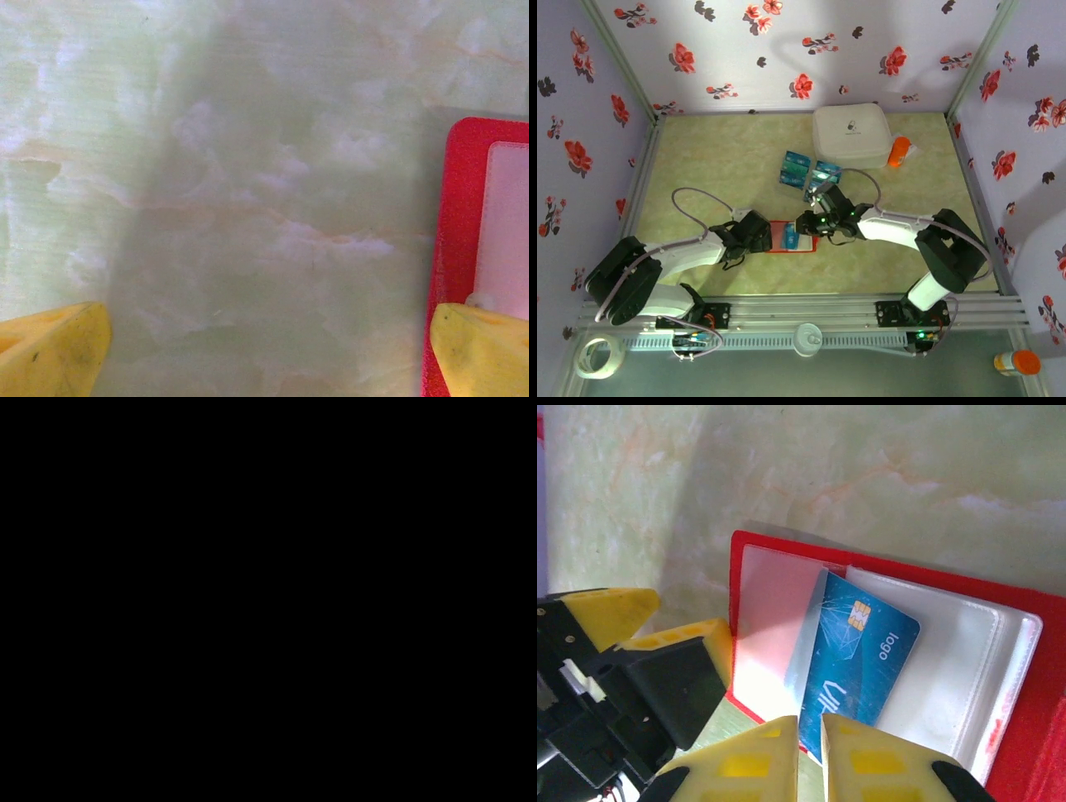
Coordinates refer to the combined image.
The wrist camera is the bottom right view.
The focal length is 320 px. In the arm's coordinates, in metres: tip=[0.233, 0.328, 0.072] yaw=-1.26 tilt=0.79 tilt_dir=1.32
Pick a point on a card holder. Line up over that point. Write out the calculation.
Card holder: pixel (1024, 760)
Spot straight below the gripper: (887, 688)
Gap right in the picture ≈ 0.045 m
Gap up in the picture ≈ -0.019 m
Picture right, in the arm's axes = (cos(yaw), sin(yaw)) = (cos(-1.26), sin(-1.26)) = (0.306, -0.952)
Picture up, in the arm's axes = (-sin(yaw), cos(yaw)) = (0.952, 0.306)
Move = gap right * picture right + gap up * picture up = 0.045 * (0.306, -0.952) + (-0.019) * (0.952, 0.306) = (-0.004, -0.049) m
Target = tip + move = (0.233, 0.328) + (-0.004, -0.049) = (0.229, 0.279) m
Length of the move = sqrt((-0.004)^2 + (-0.049)^2) = 0.049 m
Already lined up (within 0.02 m)? 0.049 >= 0.02, so no
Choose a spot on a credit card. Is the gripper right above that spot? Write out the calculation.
Credit card: pixel (860, 662)
Spot straight below the gripper: (887, 688)
Gap right in the picture ≈ -0.012 m
Gap up in the picture ≈ 0.009 m
Picture right, in the arm's axes = (cos(yaw), sin(yaw)) = (cos(-1.26), sin(-1.26)) = (0.306, -0.952)
Picture up, in the arm's axes = (-sin(yaw), cos(yaw)) = (0.952, 0.306)
Move = gap right * picture right + gap up * picture up = -0.012 * (0.306, -0.952) + 0.009 * (0.952, 0.306) = (0.005, 0.014) m
Target = tip + move = (0.233, 0.328) + (0.005, 0.014) = (0.238, 0.342) m
Length of the move = sqrt(0.005^2 + 0.014^2) = 0.015 m
Lined up (within 0.02 m)? 0.015 < 0.02, so yes
